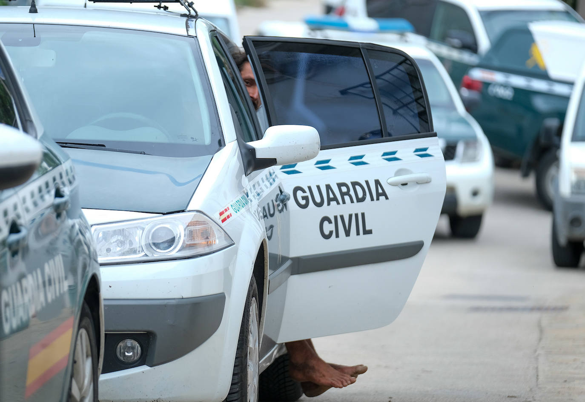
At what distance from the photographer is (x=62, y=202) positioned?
5711 millimetres

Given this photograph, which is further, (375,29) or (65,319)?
(375,29)

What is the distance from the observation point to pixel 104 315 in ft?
22.0

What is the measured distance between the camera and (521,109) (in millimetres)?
29516

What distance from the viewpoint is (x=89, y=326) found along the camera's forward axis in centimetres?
596

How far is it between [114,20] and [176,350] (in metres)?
2.53

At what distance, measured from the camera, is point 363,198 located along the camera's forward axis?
382 inches

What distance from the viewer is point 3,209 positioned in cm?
471

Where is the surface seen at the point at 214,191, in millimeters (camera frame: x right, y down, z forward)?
(-265, -33, 7469)

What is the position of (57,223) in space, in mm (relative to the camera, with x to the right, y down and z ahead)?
(-595, 56, 5574)

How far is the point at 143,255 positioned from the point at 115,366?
1.21 feet

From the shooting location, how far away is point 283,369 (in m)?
10.6

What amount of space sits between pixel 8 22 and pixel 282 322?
172 centimetres

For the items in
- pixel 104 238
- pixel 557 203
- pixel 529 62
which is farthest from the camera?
pixel 529 62

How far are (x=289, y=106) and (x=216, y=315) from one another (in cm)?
321

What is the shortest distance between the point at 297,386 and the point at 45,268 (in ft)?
18.2

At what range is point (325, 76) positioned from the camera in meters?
10.2

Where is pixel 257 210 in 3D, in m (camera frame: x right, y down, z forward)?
(-0.13, 0.04, 8.23)

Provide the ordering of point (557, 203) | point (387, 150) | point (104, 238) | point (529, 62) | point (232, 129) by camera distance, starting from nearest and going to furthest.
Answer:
1. point (104, 238)
2. point (232, 129)
3. point (387, 150)
4. point (557, 203)
5. point (529, 62)

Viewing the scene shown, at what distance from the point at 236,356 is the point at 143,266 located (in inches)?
28.2

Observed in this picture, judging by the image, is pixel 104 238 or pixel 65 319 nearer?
pixel 65 319

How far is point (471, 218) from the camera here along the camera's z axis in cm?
2481

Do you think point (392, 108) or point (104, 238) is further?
point (392, 108)
